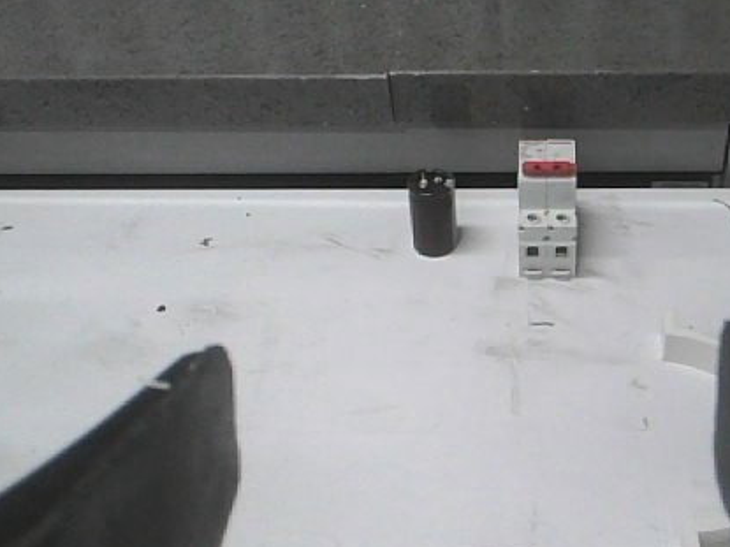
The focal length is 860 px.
length estimate for the dark cylinder at <430, 187>	2.3 inches
